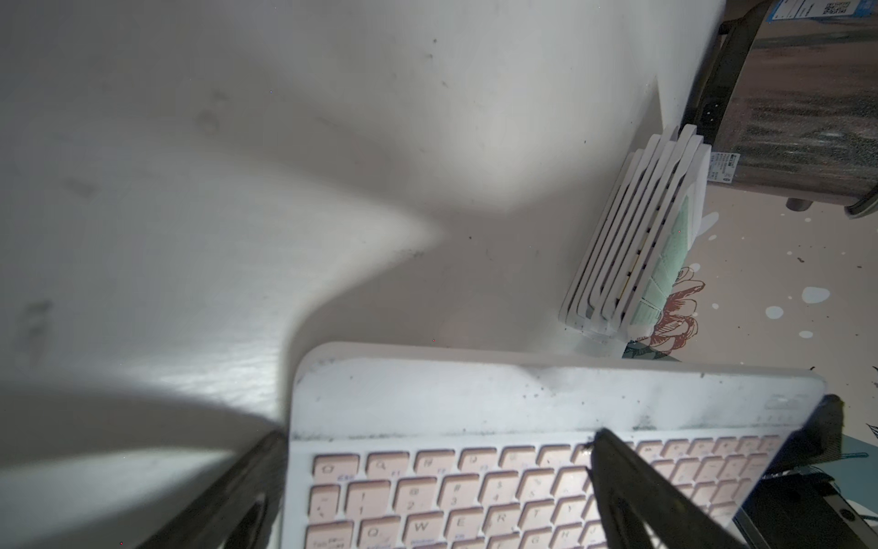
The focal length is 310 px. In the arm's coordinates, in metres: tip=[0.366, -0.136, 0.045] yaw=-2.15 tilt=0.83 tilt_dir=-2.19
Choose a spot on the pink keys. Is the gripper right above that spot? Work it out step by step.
Pink keys: at (427, 503)
Spot straight below the gripper: (430, 437)
Offset right in the picture ≈ -0.004 m
Offset up in the picture ≈ -0.027 m
Picture right, in the arm's axes = (cos(yaw), sin(yaw)) = (cos(-2.15), sin(-2.15)) = (-0.547, -0.837)
Picture up, in the arm's axes = (-sin(yaw), cos(yaw)) = (0.837, -0.547)
Move = offset right * picture right + offset up * picture up = -0.004 * (-0.547, -0.837) + (-0.027) * (0.837, -0.547) = (-0.020, 0.018) m
New position = tip + move = (0.366, -0.136) + (-0.020, 0.018) = (0.346, -0.118) m
Distance to move = sqrt((-0.020)^2 + 0.018^2) = 0.027 m
Lined up (within 0.02 m)? 0.027 >= 0.02, so no
